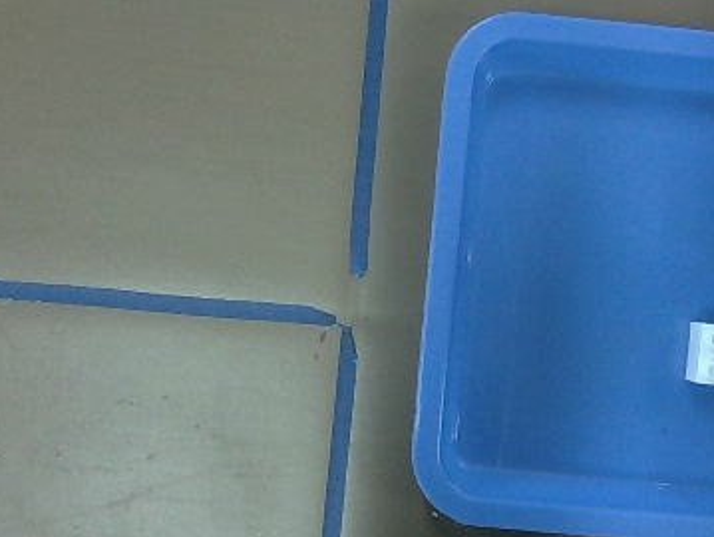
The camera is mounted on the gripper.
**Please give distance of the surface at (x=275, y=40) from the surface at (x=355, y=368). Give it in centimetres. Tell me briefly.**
Approximately 18.6 centimetres.

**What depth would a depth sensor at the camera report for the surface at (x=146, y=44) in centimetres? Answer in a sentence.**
That's 51.2 centimetres.

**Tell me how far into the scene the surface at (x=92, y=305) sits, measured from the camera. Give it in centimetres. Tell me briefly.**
Depth: 51.2 centimetres.

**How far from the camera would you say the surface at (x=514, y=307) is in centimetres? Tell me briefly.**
About 50.2 centimetres from the camera.

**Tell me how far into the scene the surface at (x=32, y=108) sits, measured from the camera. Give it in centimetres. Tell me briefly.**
51.4 centimetres or so.

